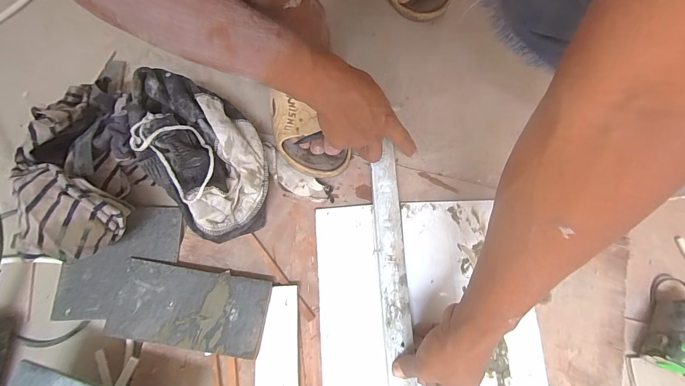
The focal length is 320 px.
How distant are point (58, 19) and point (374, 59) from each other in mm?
569

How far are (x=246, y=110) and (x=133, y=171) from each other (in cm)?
19.1

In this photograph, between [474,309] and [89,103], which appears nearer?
[474,309]

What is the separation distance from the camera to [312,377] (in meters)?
0.407

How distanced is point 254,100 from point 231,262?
257 mm

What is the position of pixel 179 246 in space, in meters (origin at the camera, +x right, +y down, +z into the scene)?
(-0.230, 0.076, 0.447)

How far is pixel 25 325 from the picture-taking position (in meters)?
0.426

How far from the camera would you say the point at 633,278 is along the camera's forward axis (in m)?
0.440

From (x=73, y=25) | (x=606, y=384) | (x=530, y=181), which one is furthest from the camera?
(x=73, y=25)

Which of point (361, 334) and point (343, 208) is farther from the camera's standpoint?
point (343, 208)

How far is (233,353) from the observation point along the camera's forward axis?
0.393 metres

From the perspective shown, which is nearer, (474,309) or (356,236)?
(474,309)

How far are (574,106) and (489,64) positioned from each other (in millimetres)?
398

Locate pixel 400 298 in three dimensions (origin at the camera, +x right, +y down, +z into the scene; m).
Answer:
(0.072, 0.132, 0.398)

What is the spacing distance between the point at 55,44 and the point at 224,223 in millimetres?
493

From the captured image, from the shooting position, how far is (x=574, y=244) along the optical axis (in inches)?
8.31

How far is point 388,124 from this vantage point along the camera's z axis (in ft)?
1.236

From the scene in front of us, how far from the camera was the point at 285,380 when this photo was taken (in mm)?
393

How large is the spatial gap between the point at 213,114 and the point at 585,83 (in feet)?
1.244

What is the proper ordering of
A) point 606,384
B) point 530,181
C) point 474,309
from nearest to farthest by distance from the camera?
point 530,181 < point 474,309 < point 606,384

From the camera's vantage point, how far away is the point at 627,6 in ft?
0.474

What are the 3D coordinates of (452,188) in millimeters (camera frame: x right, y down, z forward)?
(162, -6, 469)

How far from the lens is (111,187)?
43.8 cm
